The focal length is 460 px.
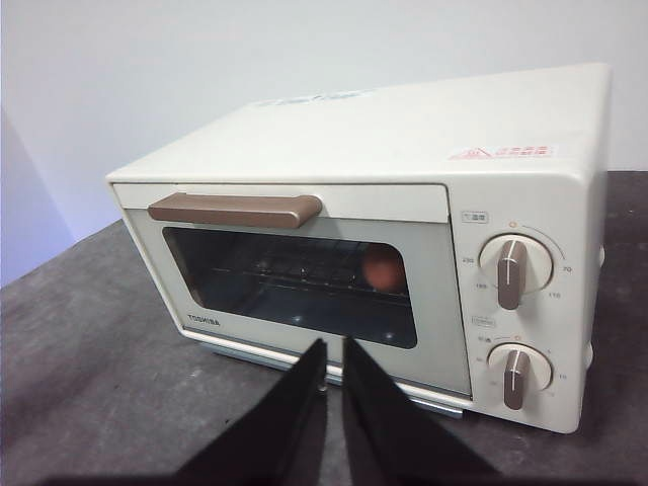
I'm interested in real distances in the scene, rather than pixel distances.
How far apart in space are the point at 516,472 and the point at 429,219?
0.181 metres

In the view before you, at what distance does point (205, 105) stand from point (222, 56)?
10.2cm

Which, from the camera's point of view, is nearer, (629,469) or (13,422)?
(629,469)

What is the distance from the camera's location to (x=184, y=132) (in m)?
0.873

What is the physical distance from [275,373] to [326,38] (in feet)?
1.637

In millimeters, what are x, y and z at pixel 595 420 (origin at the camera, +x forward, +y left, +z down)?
(316, -182, 124)

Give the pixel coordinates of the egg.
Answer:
[381,270]

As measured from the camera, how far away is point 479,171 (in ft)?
0.737

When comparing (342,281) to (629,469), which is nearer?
(629,469)

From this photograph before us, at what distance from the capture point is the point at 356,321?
1.192 feet

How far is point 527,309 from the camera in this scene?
25.0 cm

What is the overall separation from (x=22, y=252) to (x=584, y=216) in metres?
1.234

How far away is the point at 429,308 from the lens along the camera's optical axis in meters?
0.289

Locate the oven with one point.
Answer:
[406, 132]

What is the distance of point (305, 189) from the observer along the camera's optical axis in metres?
0.283

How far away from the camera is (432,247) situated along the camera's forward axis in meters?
0.262

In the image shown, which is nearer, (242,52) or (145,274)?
(145,274)

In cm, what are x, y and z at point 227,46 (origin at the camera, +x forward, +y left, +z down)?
(74.9, 17.1, -32.0)

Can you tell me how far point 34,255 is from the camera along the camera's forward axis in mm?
1118
